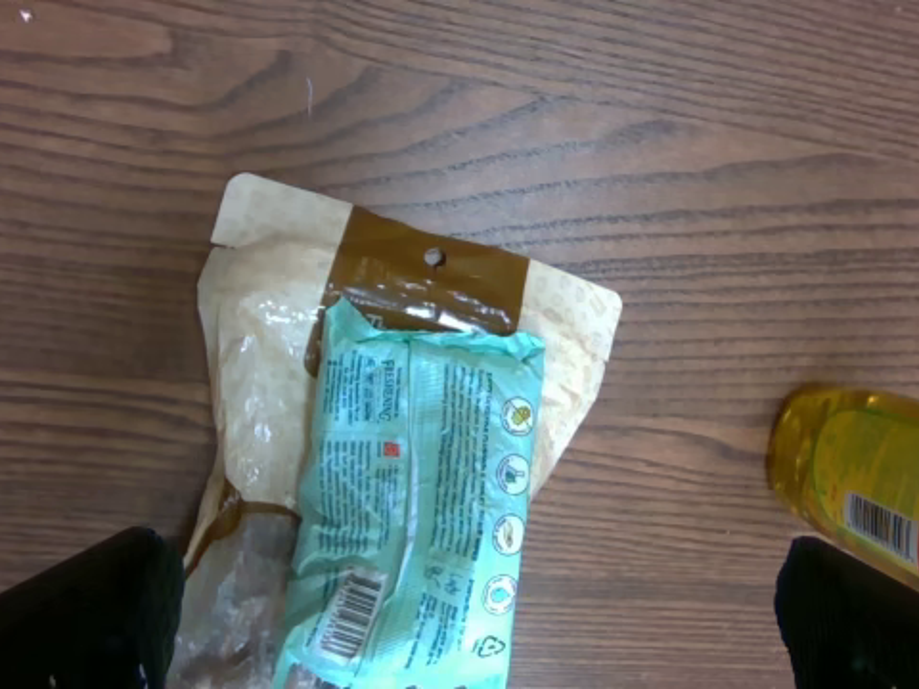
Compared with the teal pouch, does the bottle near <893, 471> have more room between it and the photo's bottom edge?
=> yes
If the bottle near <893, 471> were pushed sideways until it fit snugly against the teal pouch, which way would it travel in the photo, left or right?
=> left
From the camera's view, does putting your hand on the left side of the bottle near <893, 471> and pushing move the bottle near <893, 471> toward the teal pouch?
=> no
